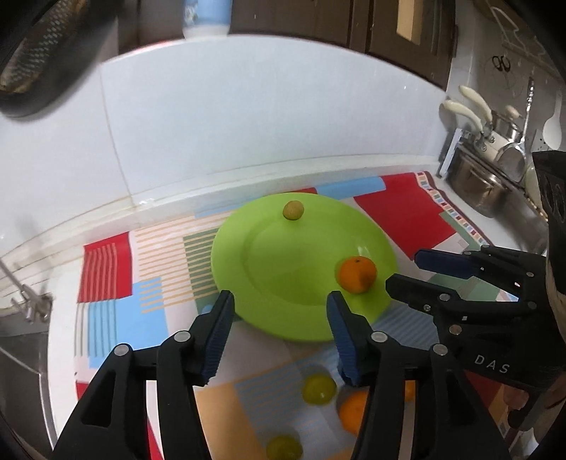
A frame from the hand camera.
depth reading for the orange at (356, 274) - 20.4 cm
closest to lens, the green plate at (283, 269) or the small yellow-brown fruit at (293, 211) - the green plate
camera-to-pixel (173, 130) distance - 21.2 cm
